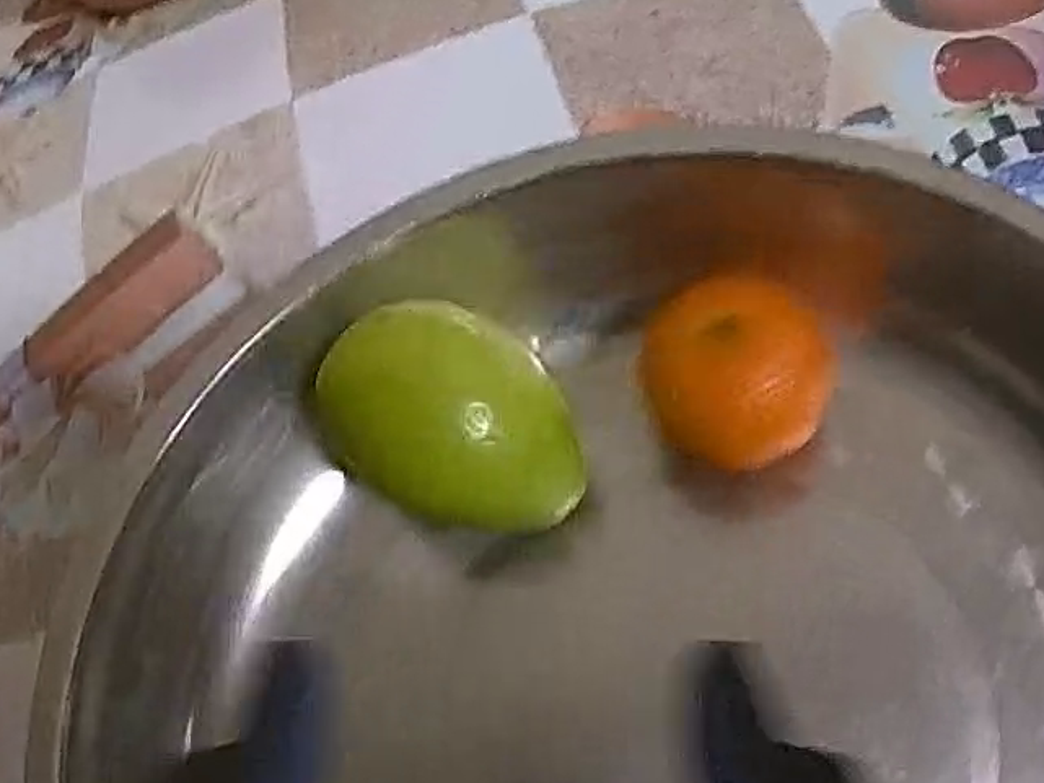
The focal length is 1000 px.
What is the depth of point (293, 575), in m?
0.201
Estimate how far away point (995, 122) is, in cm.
20.5
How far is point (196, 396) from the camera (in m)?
0.191
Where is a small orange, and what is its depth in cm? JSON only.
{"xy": [732, 362], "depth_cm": 17.2}
